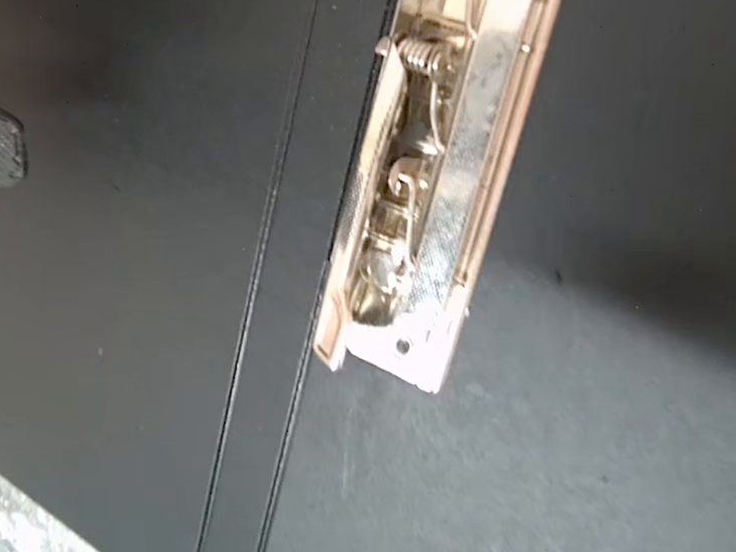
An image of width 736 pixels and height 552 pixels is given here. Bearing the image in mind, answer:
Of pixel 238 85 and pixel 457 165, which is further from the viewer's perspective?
pixel 238 85

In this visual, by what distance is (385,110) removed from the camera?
0.142 meters

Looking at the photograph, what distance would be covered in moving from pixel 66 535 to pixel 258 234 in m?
0.137

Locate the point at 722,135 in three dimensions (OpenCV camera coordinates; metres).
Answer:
(0.064, -0.024, 0.123)

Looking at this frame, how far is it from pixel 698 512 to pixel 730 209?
0.057 metres

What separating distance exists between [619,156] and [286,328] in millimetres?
90

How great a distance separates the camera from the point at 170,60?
0.177m

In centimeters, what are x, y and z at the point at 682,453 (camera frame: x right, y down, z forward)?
(6.2, 3.3, 13.7)

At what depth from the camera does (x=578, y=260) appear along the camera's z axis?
13.9 cm

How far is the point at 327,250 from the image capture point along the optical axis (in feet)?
0.545

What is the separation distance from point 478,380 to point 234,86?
0.091 meters

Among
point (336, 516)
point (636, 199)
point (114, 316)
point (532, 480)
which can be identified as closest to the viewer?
point (636, 199)

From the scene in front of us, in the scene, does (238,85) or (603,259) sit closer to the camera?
(603,259)

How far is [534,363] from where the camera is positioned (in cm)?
14.7

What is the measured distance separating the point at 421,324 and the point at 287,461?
5.6 centimetres

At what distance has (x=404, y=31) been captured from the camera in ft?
0.471

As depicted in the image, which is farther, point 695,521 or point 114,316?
point 114,316

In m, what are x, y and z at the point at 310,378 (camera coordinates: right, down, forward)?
(-0.015, 0.024, 0.175)

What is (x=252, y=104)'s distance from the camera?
6.63 inches

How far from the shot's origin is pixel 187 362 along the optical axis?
19.4 centimetres

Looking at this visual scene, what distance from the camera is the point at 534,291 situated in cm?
14.4

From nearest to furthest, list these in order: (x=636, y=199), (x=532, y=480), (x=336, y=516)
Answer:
(x=636, y=199) < (x=532, y=480) < (x=336, y=516)

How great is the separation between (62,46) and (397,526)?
0.156 m
